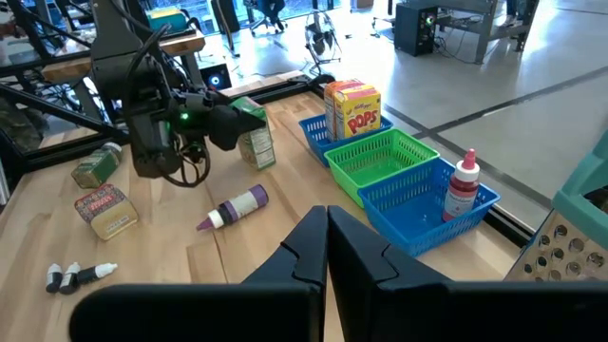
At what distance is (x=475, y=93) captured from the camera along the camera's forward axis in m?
2.534

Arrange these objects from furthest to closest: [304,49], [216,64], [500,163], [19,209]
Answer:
[304,49] > [216,64] > [500,163] > [19,209]

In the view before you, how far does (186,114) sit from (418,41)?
339.1cm

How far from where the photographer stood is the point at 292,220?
48.4 cm

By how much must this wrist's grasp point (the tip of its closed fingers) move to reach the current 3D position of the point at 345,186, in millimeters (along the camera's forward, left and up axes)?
(394, -59, -8)

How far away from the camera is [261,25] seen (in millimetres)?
4608

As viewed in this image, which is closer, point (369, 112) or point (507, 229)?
point (507, 229)

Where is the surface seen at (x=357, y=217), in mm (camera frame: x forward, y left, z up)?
(473, -84, -72)

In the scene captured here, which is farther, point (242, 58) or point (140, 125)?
point (242, 58)

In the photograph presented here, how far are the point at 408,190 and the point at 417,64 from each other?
10.201 ft

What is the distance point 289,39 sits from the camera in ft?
13.766

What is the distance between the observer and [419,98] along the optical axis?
258.7 centimetres

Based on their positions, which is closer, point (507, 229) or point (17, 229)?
point (507, 229)

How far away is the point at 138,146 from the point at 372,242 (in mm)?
394

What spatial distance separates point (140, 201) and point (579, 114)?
2.740m

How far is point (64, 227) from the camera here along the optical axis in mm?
530

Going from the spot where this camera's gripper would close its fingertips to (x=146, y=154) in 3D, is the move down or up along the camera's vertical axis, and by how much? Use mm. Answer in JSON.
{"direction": "up", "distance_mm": 39}

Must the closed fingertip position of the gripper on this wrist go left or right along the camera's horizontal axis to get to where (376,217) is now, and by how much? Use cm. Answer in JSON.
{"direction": "right", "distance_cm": 8.9}

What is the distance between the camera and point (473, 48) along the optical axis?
3181 mm

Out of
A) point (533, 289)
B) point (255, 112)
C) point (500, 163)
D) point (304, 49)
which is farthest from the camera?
point (304, 49)

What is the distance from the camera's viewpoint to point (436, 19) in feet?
10.499

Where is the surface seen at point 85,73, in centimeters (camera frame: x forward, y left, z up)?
(147.3, 104.5, 46.3)

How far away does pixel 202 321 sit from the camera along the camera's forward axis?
36 millimetres

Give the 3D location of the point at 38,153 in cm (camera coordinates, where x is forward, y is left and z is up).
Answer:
(72.2, 62.2, 3.9)

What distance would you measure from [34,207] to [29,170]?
16.8 cm

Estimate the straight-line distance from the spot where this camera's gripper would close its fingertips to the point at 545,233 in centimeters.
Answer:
21.4

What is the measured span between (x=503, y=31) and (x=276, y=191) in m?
3.519
